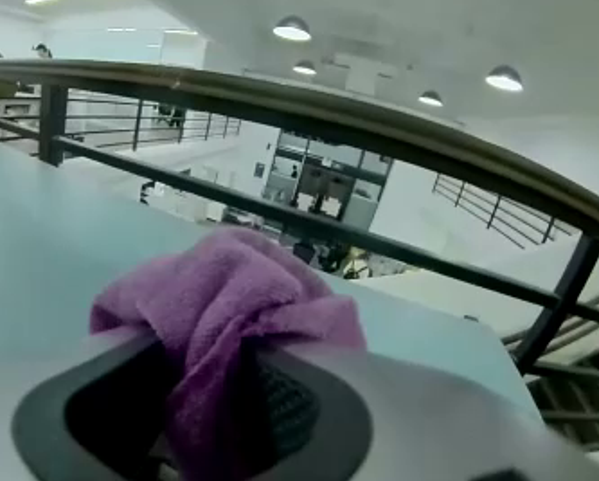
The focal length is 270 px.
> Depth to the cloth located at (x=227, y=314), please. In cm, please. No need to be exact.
9
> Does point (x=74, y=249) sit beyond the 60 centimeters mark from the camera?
no
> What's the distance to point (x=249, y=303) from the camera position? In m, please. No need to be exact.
0.09
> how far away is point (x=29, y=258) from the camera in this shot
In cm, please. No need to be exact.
21
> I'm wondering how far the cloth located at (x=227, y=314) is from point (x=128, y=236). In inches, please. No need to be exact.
13
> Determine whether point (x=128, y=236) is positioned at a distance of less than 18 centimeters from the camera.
no
